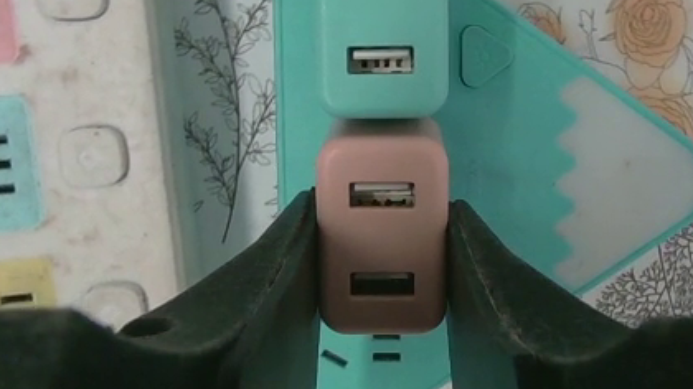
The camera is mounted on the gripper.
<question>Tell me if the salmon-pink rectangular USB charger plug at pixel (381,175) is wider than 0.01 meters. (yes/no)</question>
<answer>yes</answer>
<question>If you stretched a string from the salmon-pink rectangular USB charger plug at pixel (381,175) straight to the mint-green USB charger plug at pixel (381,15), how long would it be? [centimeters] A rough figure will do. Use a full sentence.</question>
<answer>A straight line from the salmon-pink rectangular USB charger plug at pixel (381,175) to the mint-green USB charger plug at pixel (381,15) would be 3 centimeters long.</answer>
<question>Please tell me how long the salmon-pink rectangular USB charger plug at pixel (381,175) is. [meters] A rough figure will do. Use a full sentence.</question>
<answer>In real life, the salmon-pink rectangular USB charger plug at pixel (381,175) is about 0.04 meters long.</answer>
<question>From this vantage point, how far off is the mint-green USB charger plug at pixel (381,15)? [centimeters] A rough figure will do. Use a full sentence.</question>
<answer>Relative to the camera, the mint-green USB charger plug at pixel (381,15) sits at a depth of 12 centimeters.</answer>
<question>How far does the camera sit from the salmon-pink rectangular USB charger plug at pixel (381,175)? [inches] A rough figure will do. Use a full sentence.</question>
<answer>The z-distance from the camera to the salmon-pink rectangular USB charger plug at pixel (381,175) is 5 inches.</answer>
